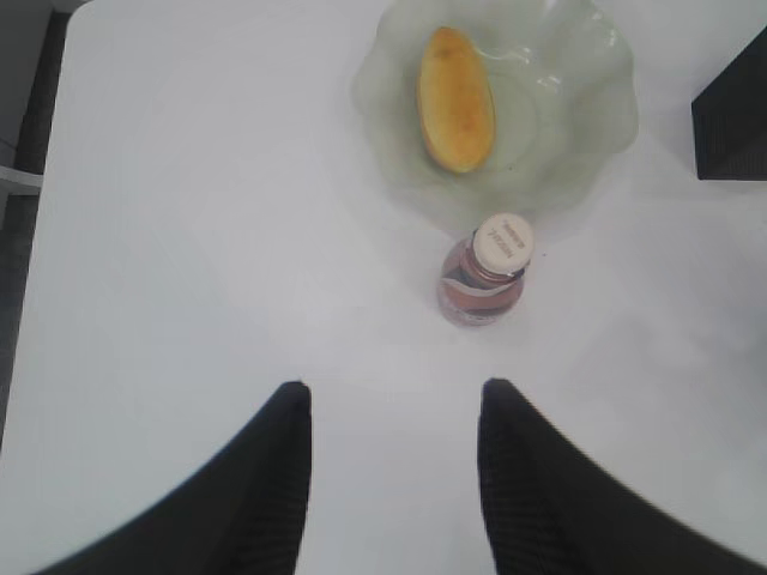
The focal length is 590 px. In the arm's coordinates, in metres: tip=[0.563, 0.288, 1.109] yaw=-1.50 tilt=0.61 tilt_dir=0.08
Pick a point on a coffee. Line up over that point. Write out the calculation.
Coffee: at (485, 270)
Going straight down, the gripper lands at: (391, 413)
Offset right in the image ≈ 0.052 m
Offset up in the image ≈ 0.079 m
Image right, in the arm's axes = (cos(yaw), sin(yaw)) = (cos(-1.50), sin(-1.50)) = (0.071, -0.997)
Image up, in the arm's axes = (-sin(yaw), cos(yaw)) = (0.997, 0.071)
Move = offset right × image right + offset up × image up = 0.052 × (0.071, -0.997) + 0.079 × (0.997, 0.071) = (0.082, -0.046) m
Target = tip + move = (0.563, 0.288) + (0.082, -0.046) = (0.645, 0.242) m
Distance to move = √(0.082² + (-0.046)²) = 0.094 m
Lined up before the move (within 0.02 m)? 0.094 ≥ 0.02, so no
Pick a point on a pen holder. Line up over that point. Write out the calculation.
Pen holder: at (734, 120)
Going straight down, the gripper lands at: (391, 413)
Offset right in the image ≈ 0.254 m
Offset up in the image ≈ 0.217 m
Image right, in the arm's axes = (cos(yaw), sin(yaw)) = (cos(-1.50), sin(-1.50)) = (0.071, -0.997)
Image up, in the arm's axes = (-sin(yaw), cos(yaw)) = (0.997, 0.071)
Move = offset right × image right + offset up × image up = 0.254 × (0.071, -0.997) + 0.217 × (0.997, 0.071) = (0.234, -0.238) m
Target = tip + move = (0.563, 0.288) + (0.234, -0.238) = (0.797, 0.050) m
Distance to move = √(0.234² + (-0.238)²) = 0.334 m
Lined up before the move (within 0.02 m)? 0.334 ≥ 0.02, so no
